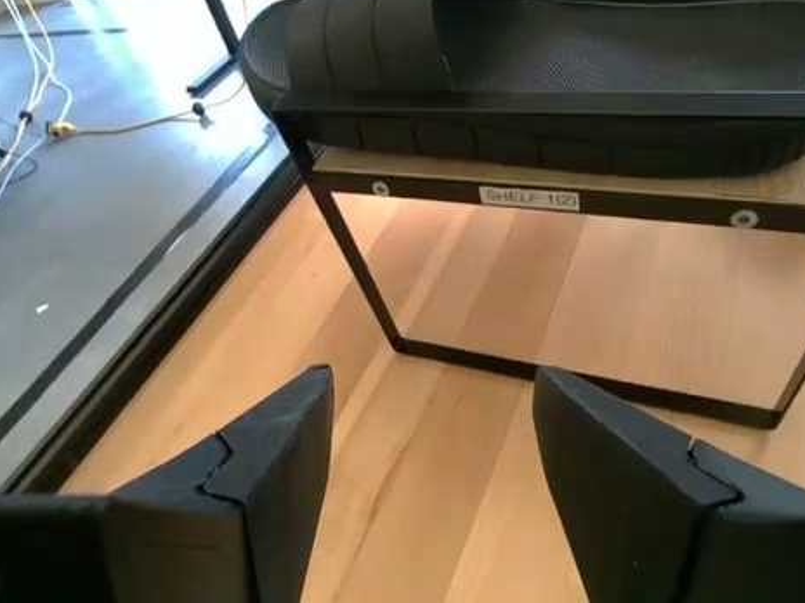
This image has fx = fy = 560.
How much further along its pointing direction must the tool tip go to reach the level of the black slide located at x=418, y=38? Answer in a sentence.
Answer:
The remaining forward travel before the fingers are even with the black slide located at x=418, y=38 is 111 mm.
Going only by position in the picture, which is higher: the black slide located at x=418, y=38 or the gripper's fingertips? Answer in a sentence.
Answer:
In the picture, the black slide located at x=418, y=38 appears higher than the gripper's fingertips.
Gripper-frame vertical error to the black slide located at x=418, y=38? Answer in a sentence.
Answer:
The up/down move of the end effector in its own frame that lines it up with the black slide located at x=418, y=38 is 73 mm up.
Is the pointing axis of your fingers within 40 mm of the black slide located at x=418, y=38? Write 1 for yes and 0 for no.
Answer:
0
